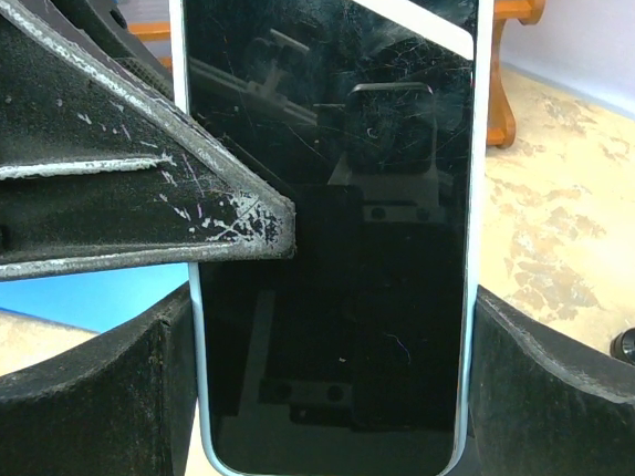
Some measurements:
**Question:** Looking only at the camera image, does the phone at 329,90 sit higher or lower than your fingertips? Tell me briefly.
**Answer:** The phone at 329,90 is higher in the camera image.

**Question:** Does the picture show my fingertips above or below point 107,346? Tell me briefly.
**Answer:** In the picture, the fingertips are above point 107,346.

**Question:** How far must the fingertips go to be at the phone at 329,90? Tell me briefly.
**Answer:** From the end effector fingertips to the phone at 329,90 it is 6.2 cm.

